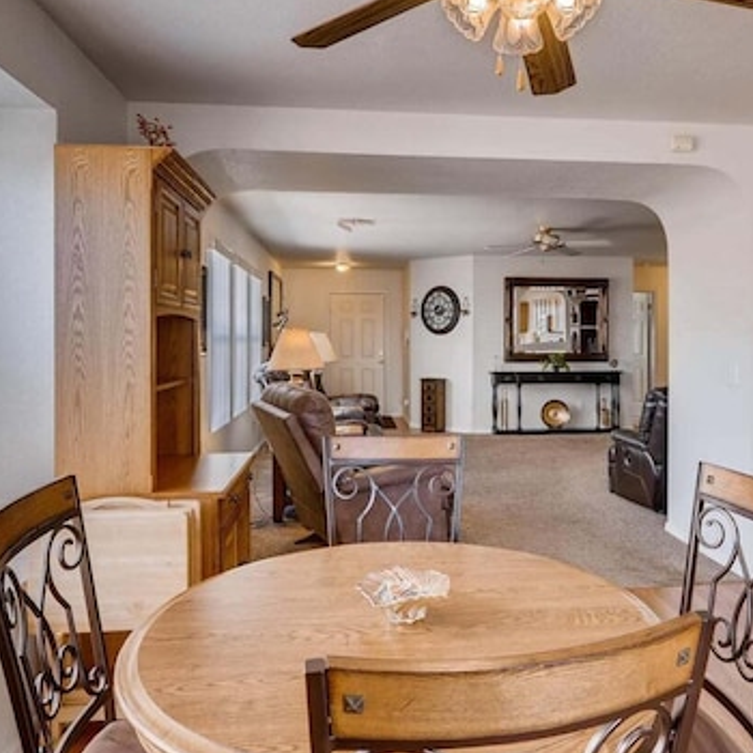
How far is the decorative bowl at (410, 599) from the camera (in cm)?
127.3
